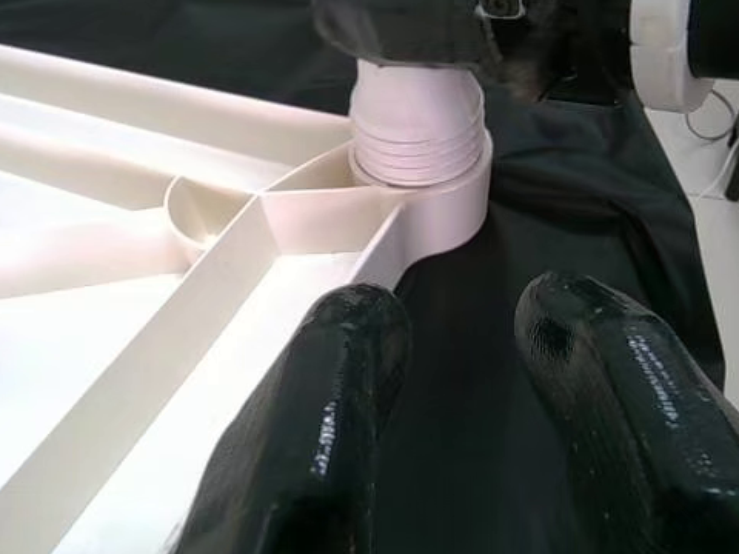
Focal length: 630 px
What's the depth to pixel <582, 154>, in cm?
around 28.3 cm
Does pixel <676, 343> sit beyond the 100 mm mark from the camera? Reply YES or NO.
NO
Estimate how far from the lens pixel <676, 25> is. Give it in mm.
around 125 mm
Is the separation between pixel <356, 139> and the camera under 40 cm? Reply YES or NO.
YES
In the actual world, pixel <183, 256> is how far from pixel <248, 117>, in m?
around 0.065 m
